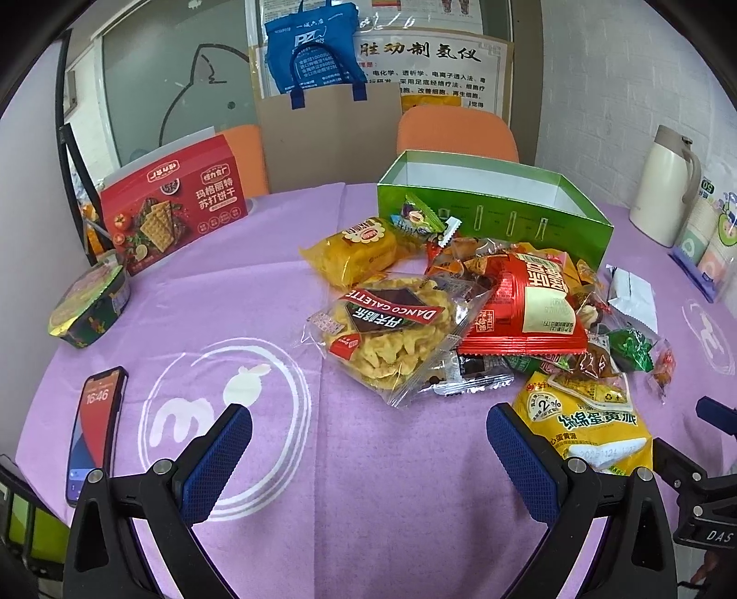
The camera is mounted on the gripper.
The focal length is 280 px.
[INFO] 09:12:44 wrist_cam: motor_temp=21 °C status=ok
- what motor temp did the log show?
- 21 °C
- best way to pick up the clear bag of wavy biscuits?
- Gently, by the wrapper edge, without crushing it
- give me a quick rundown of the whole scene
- A table with a purple cloth holds a pile of packaged snacks in front of an open green box. A red cracker box, a lidded bowl and a phone are on the left, and a pale jug stands on the right. Behind the table are orange chairs, a large brown paper bag and a poster with Chinese text.
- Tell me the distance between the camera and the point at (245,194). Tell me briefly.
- Roughly 75.1 centimetres.
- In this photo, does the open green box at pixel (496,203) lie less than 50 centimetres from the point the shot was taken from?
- yes
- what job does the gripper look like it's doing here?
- It looks set up to sort or pack the pile of wrapped snacks, probably into the open box.
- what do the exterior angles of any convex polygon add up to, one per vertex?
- They always add up to 360 degrees.
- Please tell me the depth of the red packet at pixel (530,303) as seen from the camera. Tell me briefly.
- Close to 14.8 centimetres.
